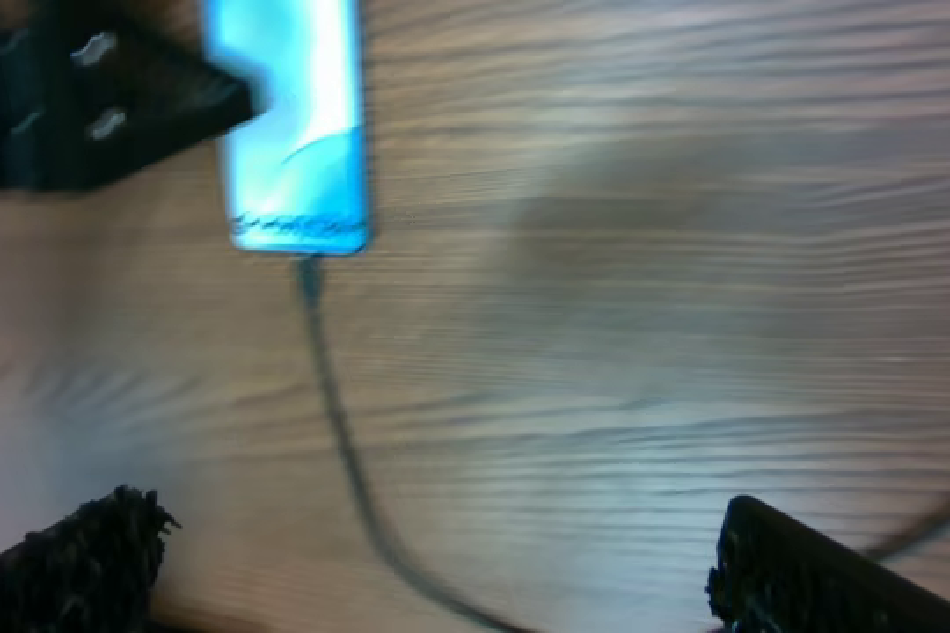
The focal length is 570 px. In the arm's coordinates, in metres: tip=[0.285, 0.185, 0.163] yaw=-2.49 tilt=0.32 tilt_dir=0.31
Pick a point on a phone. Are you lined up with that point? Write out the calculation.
Phone: pixel (284, 43)
Spot straight below the gripper: (563, 275)
Offset right in the picture ≈ -0.128 m
Offset up in the picture ≈ 0.096 m
Picture right, in the arm's axes = (cos(yaw), sin(yaw)) = (cos(-2.49), sin(-2.49)) = (-0.795, -0.606)
Picture up, in the arm's axes = (-sin(yaw), cos(yaw)) = (0.606, -0.795)
Move = offset right · picture right + offset up · picture up = -0.128 · (-0.795, -0.606) + 0.096 · (0.606, -0.795) = (0.160, 0.001) m
Goal = tip + move = (0.285, 0.185) + (0.160, 0.001) = (0.445, 0.186) m
Length of the move = √(0.160² + 0.001²) = 0.160 m
Lined up (within 0.02 m)? 0.160 ≥ 0.02, so no
